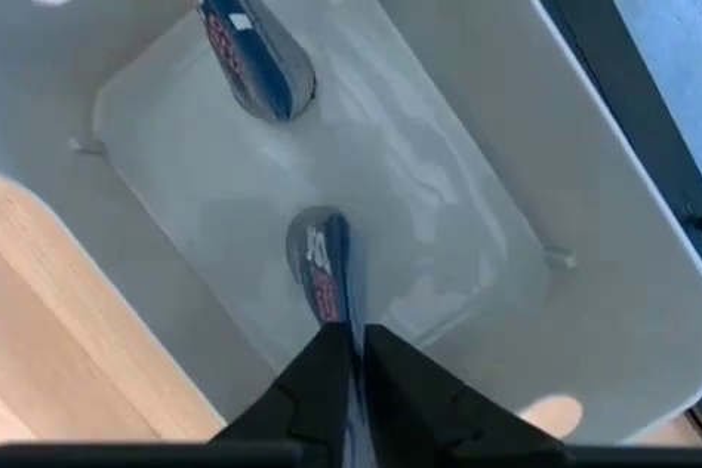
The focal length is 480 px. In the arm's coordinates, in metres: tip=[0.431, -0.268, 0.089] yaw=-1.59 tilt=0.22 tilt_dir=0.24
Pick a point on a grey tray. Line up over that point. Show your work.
Grey tray: pixel (610, 193)
Where the gripper would land: (351, 276)
Gap right in the picture ≈ 0.067 m
Gap up in the picture ≈ 0.034 m
Picture right, in the arm's axes = (cos(yaw), sin(yaw)) = (cos(-1.59), sin(-1.59)) = (-0.019, -1.000)
Picture up, in the arm's axes = (-sin(yaw), cos(yaw)) = (1.000, -0.019)
Move = gap right × picture right + gap up × picture up = 0.067 × (-0.019, -1.000) + 0.034 × (1.000, -0.019) = (0.033, -0.068) m
New position = tip + move = (0.431, -0.268) + (0.033, -0.068) = (0.464, -0.336) m
Length of the move = √(0.033² + (-0.068)²) = 0.076 m
Lined up before the move (within 0.02 m)? 0.076 ≥ 0.02, so no
